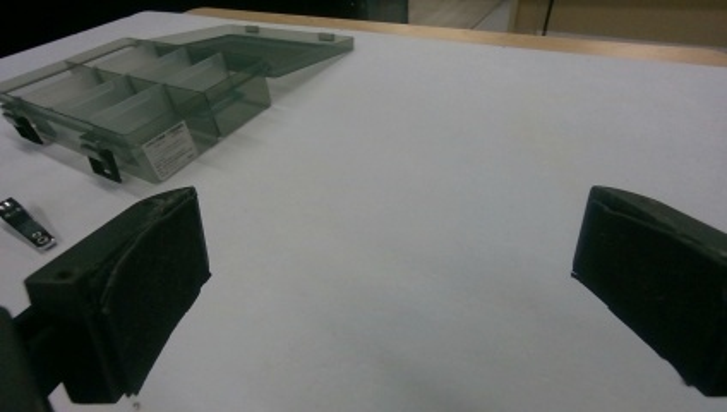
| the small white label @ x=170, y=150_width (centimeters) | 3 |
